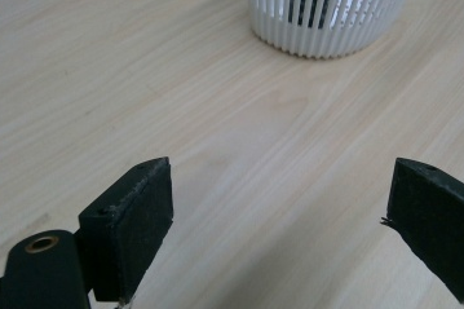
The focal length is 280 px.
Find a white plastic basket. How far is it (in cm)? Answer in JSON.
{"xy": [319, 27], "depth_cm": 20.9}
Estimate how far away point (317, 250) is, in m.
0.161
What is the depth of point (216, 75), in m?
0.229
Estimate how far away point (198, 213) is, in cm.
17.1
